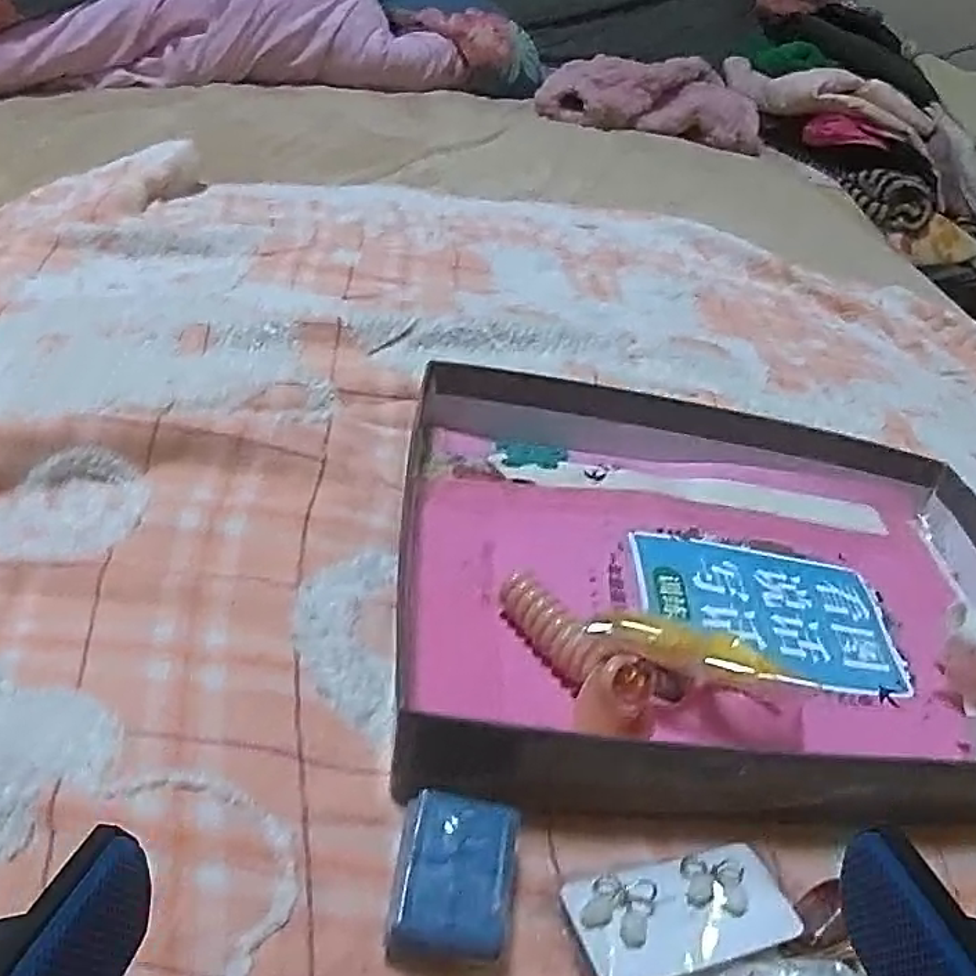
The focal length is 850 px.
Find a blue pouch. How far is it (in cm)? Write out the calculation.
Location: (451, 878)
Edge pixels: (396, 874), (513, 890)
Apparent size = √((513 − 396)² + (890 − 874)²) = 118 px
True size ≈ 3.2 cm
Depth = focal length × true size / apparent size = 850 × 3.2 / 118 = 23.1 cm
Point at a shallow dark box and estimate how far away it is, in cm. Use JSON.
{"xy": [748, 792], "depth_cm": 26.0}
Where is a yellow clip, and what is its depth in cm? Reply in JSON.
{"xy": [700, 651], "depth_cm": 29.0}
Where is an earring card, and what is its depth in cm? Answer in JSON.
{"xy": [678, 913], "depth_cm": 22.9}
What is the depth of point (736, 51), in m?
1.73
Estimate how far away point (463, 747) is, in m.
0.24
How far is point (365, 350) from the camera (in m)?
0.47
